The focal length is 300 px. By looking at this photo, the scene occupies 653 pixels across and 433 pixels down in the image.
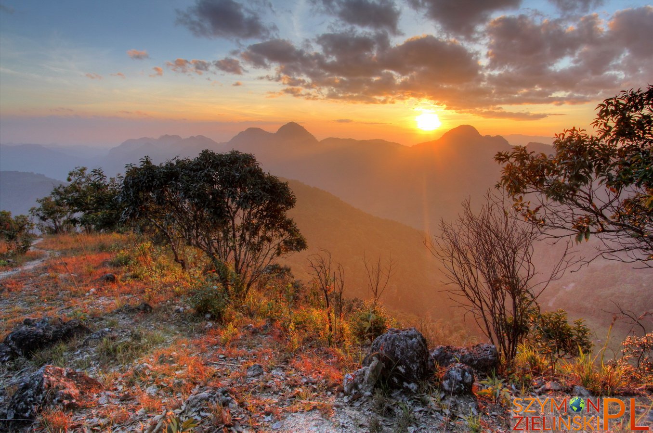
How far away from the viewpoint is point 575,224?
4.25 m

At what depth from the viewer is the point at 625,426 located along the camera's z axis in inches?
119

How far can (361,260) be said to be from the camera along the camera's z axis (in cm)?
6122

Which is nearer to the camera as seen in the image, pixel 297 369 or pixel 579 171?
pixel 579 171

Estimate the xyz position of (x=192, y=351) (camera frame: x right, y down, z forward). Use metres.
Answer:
(-2.49, 2.52, 5.61)

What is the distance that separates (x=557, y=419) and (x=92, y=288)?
11.1 metres

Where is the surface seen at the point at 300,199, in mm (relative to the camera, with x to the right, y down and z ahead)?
(-6693, -4316, 78188)

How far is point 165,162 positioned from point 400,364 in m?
7.61

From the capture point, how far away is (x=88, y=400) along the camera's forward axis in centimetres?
400

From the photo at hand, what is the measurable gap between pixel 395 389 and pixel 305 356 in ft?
6.51

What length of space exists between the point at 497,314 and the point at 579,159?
8.65ft

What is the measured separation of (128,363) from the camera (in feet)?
16.6

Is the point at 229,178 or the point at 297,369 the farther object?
the point at 229,178

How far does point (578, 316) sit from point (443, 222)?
5676cm

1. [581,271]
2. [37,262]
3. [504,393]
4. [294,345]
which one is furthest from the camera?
[581,271]

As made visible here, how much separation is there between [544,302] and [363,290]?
38.2 m

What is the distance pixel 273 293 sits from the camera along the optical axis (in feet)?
32.4

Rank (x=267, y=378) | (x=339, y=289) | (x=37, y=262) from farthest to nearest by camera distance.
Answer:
(x=37, y=262) > (x=339, y=289) > (x=267, y=378)

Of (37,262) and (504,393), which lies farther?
(37,262)

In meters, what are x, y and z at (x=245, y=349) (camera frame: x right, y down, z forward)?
(-1.55, 2.55, 5.77)

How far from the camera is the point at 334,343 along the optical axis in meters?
6.12

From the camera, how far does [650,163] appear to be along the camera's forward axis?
139 inches

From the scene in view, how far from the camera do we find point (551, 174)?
4.55 metres
